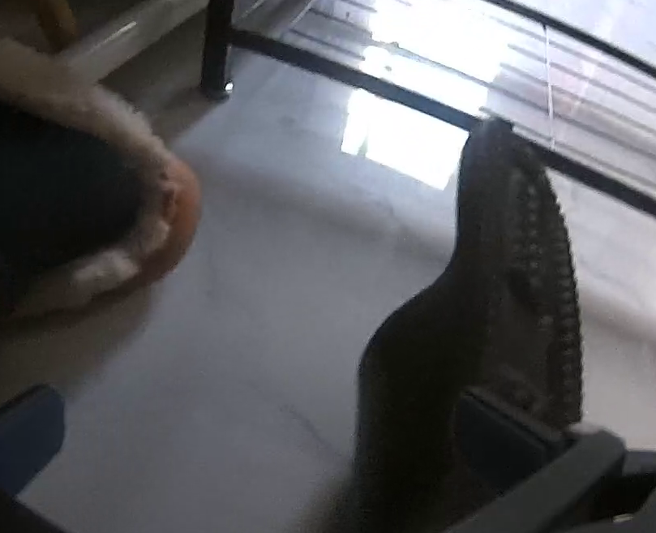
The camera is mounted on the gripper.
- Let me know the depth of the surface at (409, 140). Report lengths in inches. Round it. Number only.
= 19
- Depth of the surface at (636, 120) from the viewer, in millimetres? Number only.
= 640
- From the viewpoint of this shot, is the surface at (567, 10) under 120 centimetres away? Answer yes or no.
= yes
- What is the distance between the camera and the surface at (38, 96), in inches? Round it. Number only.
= 10
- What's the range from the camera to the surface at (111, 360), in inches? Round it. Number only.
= 11
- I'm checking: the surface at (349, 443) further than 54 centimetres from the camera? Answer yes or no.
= no
